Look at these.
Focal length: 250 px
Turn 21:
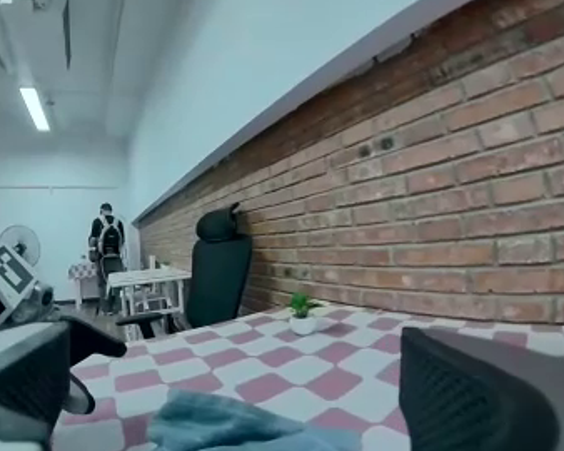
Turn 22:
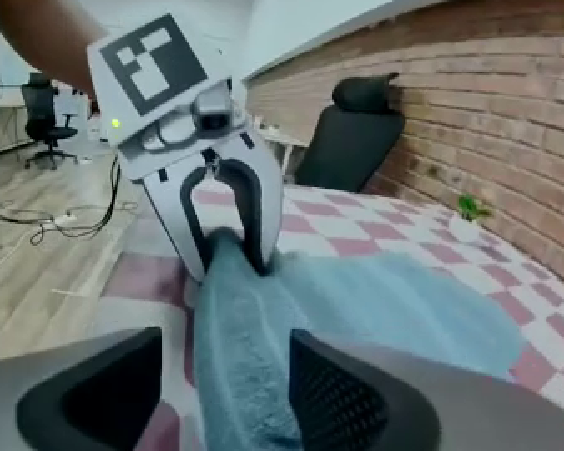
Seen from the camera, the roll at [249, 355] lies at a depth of 0.11 m.
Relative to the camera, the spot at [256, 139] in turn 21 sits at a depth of 1.12 m.
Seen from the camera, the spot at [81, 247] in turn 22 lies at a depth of 1.22 m.
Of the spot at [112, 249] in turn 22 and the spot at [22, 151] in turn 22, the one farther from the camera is the spot at [22, 151] in turn 22.
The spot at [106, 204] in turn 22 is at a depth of 1.77 m.
